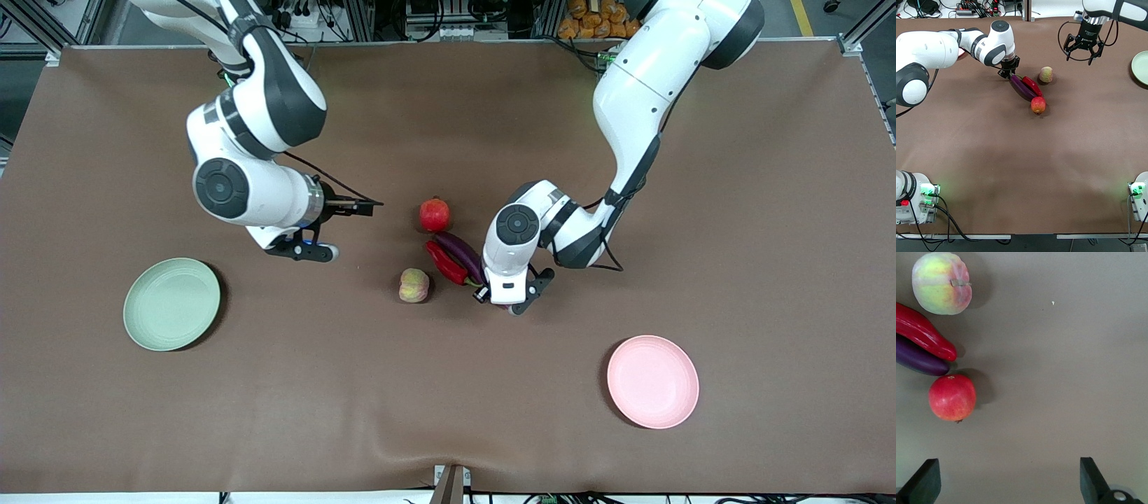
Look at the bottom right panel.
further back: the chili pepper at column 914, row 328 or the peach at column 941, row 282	chili pepper
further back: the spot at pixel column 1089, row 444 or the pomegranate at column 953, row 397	spot at pixel column 1089, row 444
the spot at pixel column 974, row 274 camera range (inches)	13.2
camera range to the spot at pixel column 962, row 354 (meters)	0.403
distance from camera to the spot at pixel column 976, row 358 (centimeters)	40.3
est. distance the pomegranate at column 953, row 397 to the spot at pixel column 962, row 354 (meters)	0.075
